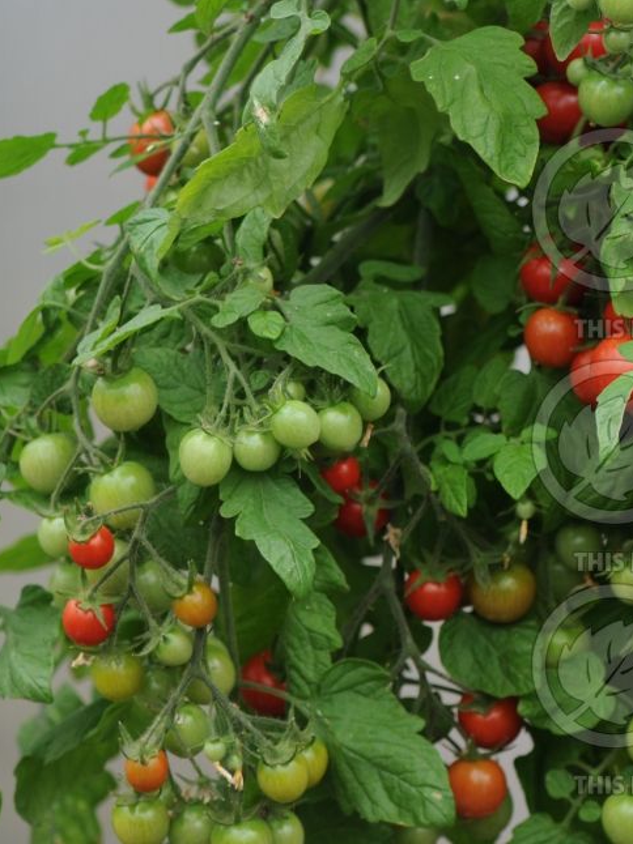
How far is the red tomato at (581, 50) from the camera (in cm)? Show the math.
Edge pixels: (543, 49), (606, 49)
Real size: about 2.7 cm
Apparent size = 606 - 543 = 63 px
Focal length: about 4010 px
Depth = focal length * real size / apparent size = 4010 * 2.7 / 63 = 171.9 cm
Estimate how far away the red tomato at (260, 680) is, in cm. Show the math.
Edge pixels: (264, 651), (264, 717)
Real size: about 2.8 cm
Apparent size = 717 - 651 = 66 px
Depth = focal length * real size / apparent size = 4010 * 2.8 / 66 = 170.1 cm
